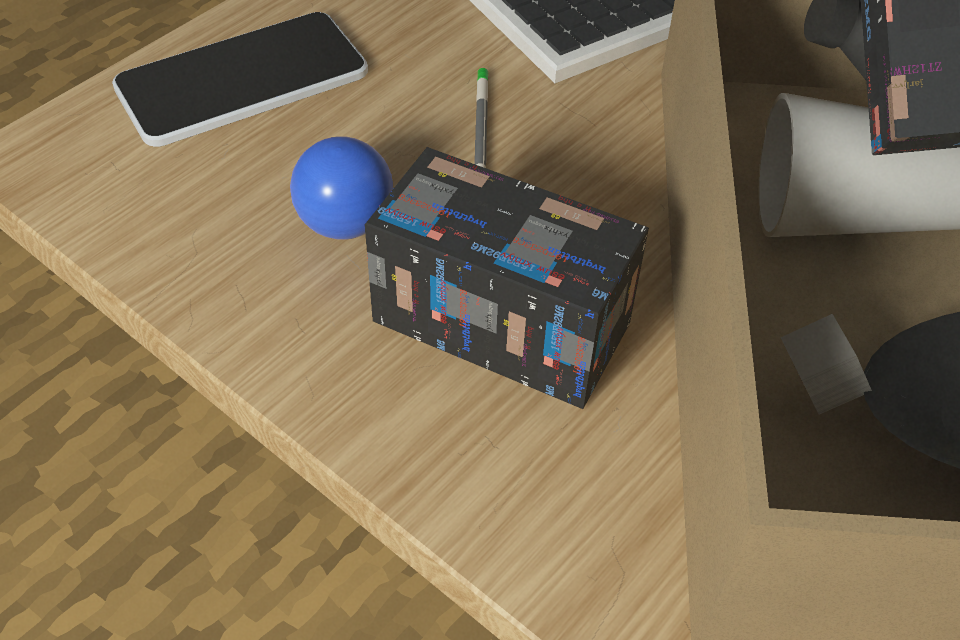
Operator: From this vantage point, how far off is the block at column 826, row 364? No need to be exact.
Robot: about 516mm
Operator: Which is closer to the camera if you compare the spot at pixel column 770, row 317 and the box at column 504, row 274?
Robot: the box at column 504, row 274
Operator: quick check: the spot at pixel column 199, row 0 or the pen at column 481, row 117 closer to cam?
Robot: the pen at column 481, row 117
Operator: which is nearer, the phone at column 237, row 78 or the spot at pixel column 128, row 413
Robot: the phone at column 237, row 78
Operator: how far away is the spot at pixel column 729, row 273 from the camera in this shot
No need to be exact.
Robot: about 463mm
